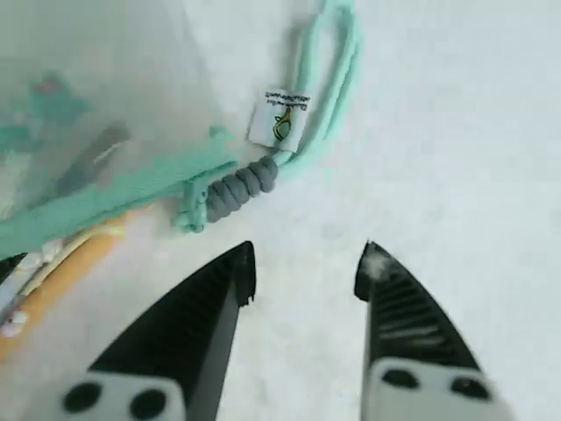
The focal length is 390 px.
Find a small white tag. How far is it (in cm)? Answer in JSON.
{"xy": [281, 111], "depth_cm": 21.1}
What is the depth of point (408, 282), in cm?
11.4
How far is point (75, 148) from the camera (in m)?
0.20
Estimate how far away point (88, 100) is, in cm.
19.7
